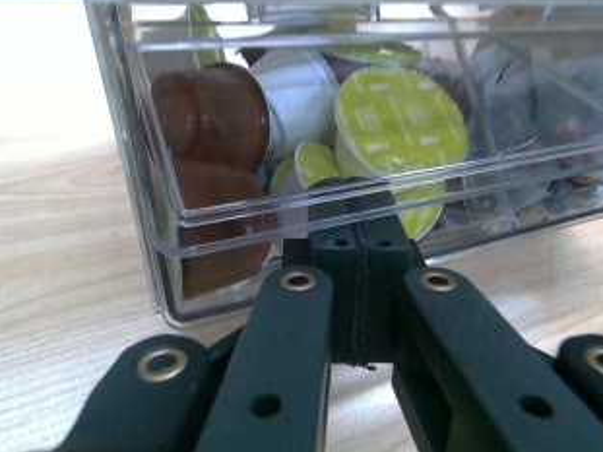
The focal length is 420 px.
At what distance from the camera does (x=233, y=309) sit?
12.1cm

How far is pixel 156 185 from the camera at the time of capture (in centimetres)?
12.6

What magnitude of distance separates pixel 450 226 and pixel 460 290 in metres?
0.096

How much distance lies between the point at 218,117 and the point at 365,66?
0.201 feet

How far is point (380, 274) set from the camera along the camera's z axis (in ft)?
0.287

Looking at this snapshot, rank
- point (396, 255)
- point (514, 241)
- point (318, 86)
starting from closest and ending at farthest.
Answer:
1. point (396, 255)
2. point (318, 86)
3. point (514, 241)

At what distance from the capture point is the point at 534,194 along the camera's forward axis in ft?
0.602

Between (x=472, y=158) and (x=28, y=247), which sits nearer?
(x=472, y=158)

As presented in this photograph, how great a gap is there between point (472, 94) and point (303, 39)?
0.264ft

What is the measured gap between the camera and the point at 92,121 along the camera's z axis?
0.263m

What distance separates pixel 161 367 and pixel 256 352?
0.015m

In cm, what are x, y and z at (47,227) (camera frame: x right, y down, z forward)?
(-12.6, 0.1, 21.3)

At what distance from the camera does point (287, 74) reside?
0.165m

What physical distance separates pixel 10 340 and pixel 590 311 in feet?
0.960

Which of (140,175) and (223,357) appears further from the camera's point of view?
(140,175)

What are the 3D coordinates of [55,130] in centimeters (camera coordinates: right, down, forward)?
(-14.6, -5.6, 25.3)

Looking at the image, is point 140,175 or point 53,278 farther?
point 53,278

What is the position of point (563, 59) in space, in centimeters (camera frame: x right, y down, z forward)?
(12.3, -7.9, 19.2)

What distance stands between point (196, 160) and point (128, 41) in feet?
0.138

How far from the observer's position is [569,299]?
0.237 m

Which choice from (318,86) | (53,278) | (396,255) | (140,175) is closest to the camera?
(396,255)

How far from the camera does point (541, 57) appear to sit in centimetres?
19.1

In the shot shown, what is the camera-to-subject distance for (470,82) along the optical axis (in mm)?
183
